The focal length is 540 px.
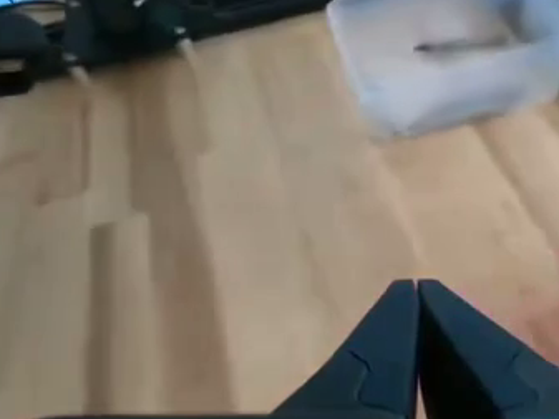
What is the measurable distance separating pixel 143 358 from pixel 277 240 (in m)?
0.12

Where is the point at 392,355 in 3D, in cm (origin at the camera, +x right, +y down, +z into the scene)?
(1.5, 2.0, 7.0)

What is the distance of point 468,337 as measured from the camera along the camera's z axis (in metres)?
0.07

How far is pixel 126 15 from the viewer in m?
0.56

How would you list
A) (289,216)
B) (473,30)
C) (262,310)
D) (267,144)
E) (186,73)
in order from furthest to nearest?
1. (186,73)
2. (473,30)
3. (267,144)
4. (289,216)
5. (262,310)

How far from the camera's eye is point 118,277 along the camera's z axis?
40.0 cm

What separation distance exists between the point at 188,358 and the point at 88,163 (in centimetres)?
21.8

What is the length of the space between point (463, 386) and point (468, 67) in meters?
0.36

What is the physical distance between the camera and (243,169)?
0.44 meters

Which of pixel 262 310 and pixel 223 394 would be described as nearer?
pixel 223 394

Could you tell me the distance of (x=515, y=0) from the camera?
46.9cm

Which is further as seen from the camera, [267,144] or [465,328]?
[267,144]

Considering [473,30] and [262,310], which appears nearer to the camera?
[262,310]

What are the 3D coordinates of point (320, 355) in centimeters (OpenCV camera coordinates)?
(2.6, 8.9, 32.7)

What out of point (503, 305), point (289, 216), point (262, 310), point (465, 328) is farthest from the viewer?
point (289, 216)

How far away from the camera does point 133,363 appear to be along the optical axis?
0.35 m

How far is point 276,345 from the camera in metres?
0.34

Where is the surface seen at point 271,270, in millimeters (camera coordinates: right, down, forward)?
(-4, 42, 375)

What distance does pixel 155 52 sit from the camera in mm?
571

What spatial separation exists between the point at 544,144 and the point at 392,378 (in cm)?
39.0

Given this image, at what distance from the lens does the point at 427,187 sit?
0.39 m

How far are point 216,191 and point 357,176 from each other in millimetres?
111

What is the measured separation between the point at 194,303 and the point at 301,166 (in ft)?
0.45
